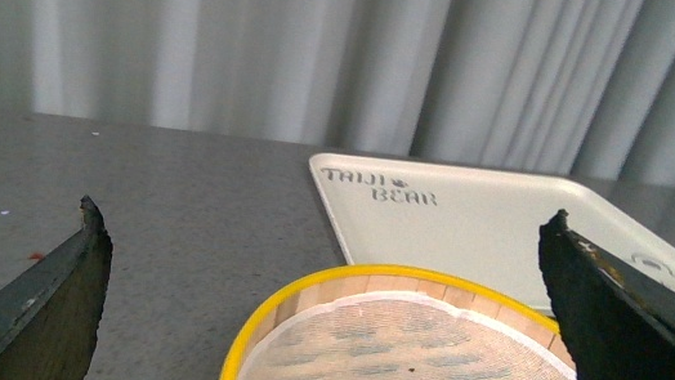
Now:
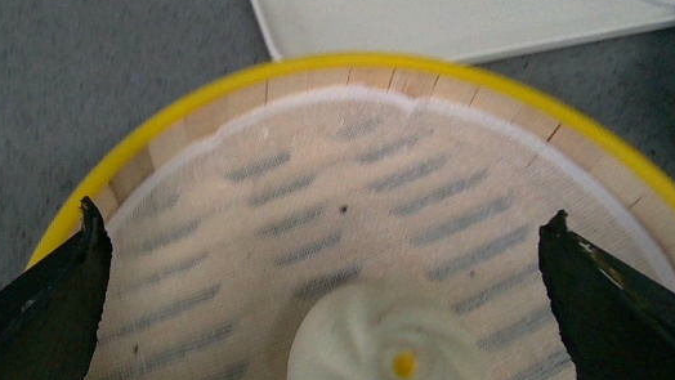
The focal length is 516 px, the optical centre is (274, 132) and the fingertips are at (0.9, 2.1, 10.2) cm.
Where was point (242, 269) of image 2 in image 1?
out of view
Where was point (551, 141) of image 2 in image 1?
[550, 348]
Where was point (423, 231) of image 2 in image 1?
out of view
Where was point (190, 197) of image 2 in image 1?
[311, 340]
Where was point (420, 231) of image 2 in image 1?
out of view
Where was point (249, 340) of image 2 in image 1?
out of view
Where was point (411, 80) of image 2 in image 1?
[457, 295]
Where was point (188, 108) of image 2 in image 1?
[322, 279]
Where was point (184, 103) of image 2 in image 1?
[320, 275]
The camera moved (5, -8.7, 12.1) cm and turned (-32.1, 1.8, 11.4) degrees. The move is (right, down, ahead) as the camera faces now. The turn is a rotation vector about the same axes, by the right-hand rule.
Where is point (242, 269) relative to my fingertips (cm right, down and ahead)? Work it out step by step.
In image 1: out of view, so can't triangulate
Estimated depth ≈ 18.4 cm
Right of the camera = (x − centre x) × depth ÷ focal length = (242 − 274) × 18.4 ÷ 516 = -1.1 cm
Down from the camera = (y − centre y) × depth ÷ focal length = (269 − 132) × 18.4 ÷ 516 = 4.9 cm
From the fingertips = (right, down, depth) − fingertips = (-1.1, 4.9, 18.4) − (0.9, 2.1, 10.2) = (-2.0, 2.8, 8.2) cm
Would the fingertips close on that exact spot? no
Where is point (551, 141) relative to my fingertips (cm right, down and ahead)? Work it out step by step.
In image 1: (550, 348)
Lens distortion: small
Without the rotation = (550, 348) rotated by (32.1, -1.8, -11.4) degrees = (526, -6)
Parallax in y = -6 − 141 = -147 px
Pixels from centre = -6 − 132 = -138 px
Depth = (focal length × move down − pixels from centre × move ahead) ÷ parallax = (516 × (-8.7) − (-138) × 12.1) ÷ (-147) = (-4489.2 − (-1669.8)) ÷ (-147) = -2819.4 ÷ (-147) = 19.2 cm
Right of the camera = (x − centre x) × depth ÷ focal length = (551 − 274) × 19.2 ÷ 516 = 10.3 cm
Down from the camera = (y − centre y) × depth ÷ focal length = (141 − 132) × 19.2 ÷ 516 = 0.3 cm
From the fingertips = (right, down, depth) − fingertips = (10.3, 0.3, 19.2) − (0.9, 2.1, 10.2) = (9.4, -1.8, 9.0) cm
Would the fingertips close on that exact spot? no
